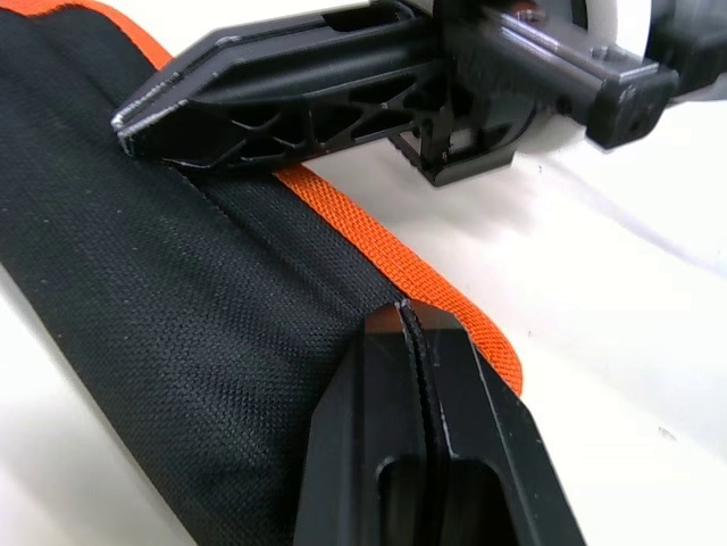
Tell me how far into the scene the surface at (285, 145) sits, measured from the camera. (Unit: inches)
Estimated at 4.2 inches.
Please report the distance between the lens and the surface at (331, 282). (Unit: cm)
The surface at (331, 282) sits about 10.3 centimetres away.
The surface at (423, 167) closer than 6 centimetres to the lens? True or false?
false
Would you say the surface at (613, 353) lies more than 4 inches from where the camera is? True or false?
true
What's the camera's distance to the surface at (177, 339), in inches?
Estimated at 3.1 inches.
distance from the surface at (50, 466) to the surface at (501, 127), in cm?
approx 12.2 centimetres
